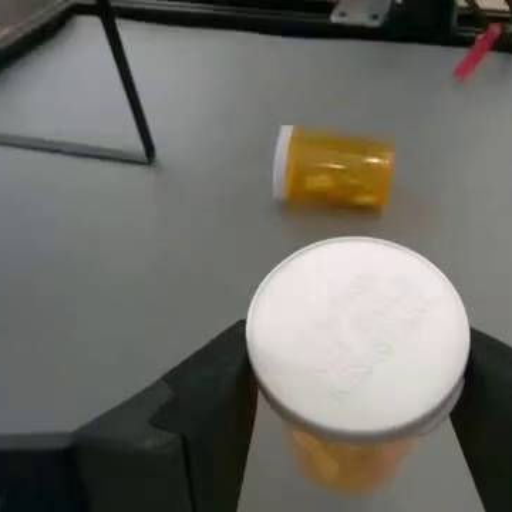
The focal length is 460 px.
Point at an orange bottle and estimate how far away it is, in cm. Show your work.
Pixel: (357, 354)
Edges: (309, 246), (412, 444)
Size in the image = sqrt((412 - 309)**2 + (444 - 246)**2) = 223 px
True size ~ 4.5 cm
Depth = focal length * true size / size in the image = 460 * 4.5 / 223 = 9.3 cm
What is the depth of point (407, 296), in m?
0.09
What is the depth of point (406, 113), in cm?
35.5
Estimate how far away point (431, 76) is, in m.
0.39
